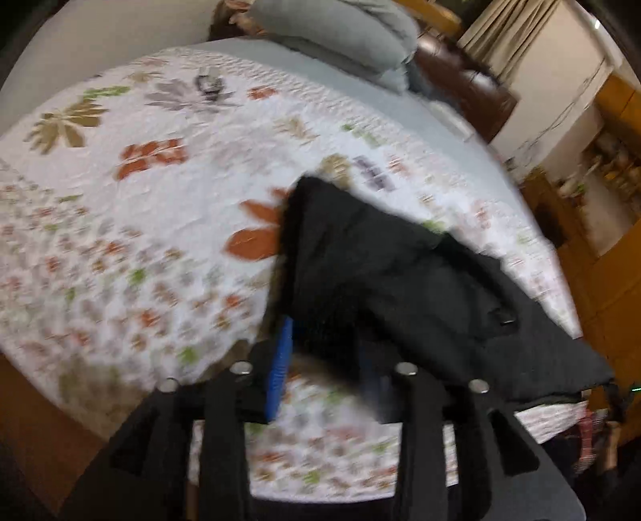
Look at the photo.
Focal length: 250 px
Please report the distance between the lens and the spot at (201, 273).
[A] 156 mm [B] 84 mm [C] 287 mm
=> [A] 156 mm
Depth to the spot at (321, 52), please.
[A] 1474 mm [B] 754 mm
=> [B] 754 mm
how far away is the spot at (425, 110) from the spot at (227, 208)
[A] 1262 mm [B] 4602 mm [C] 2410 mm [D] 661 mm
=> [A] 1262 mm
